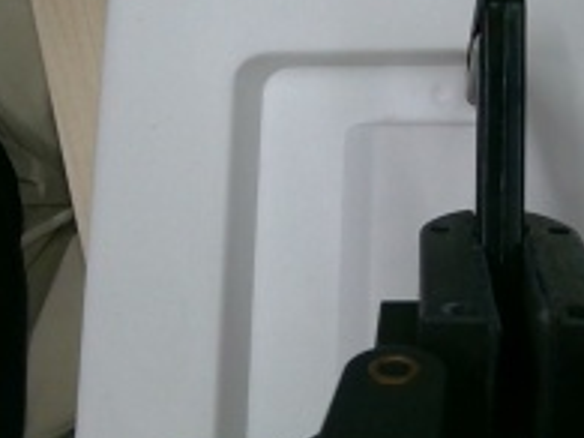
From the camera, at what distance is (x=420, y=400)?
0.214 ft

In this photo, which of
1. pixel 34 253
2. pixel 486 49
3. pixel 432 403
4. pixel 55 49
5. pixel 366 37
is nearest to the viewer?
pixel 432 403

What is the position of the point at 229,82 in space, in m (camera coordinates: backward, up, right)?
(-0.142, 0.029, -0.012)

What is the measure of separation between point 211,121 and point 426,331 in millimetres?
83

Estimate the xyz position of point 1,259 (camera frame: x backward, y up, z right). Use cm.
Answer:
(-44.2, -2.5, -17.3)

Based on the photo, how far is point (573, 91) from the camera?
120 mm

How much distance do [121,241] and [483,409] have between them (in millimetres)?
95

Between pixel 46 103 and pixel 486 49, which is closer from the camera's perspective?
pixel 486 49

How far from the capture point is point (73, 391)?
43.4 centimetres

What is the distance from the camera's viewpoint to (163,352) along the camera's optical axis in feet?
0.464

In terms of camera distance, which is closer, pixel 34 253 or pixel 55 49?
pixel 55 49

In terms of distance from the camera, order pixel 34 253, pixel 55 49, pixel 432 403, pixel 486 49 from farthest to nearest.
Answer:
pixel 34 253
pixel 55 49
pixel 486 49
pixel 432 403

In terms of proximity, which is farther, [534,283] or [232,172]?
[232,172]

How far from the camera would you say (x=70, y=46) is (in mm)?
384

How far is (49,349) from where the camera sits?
17.36 inches

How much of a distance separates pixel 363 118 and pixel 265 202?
2.8cm

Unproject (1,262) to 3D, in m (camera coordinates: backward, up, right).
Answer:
(-0.442, -0.027, -0.173)

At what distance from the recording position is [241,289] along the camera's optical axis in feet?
0.467

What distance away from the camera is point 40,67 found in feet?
1.597

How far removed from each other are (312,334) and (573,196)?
0.061 meters

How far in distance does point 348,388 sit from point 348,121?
81 mm

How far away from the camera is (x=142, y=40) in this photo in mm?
152
